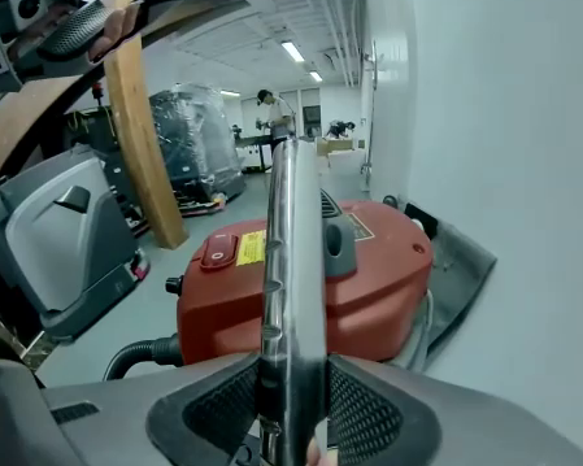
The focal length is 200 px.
whats closer to the camera the spot at column 143, row 201 or the spot at column 313, row 296 Answer: The spot at column 313, row 296.
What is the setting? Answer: It is an indoor workshop or storage room with white walls and a grey floor.
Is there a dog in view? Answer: No, there isn't.
Please tell me the depth of the chrome wand at column 294, row 296 as seen from the camera. Measure in inches. Answer: 3.8in.
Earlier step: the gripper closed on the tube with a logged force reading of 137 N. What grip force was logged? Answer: 137 N
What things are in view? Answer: Metal tube, red machine with black hose, grey floor machine, wooden post, plastic-wrapped equipment, person, ceiling lights
Now find how far the chrome wand at column 294, row 296 is from the spot at column 360, row 319. Measure in inches. Answer: 2.3in.
distance from camera to the spot at column 207, row 214? Measure in inches. Answer: 65.6in.
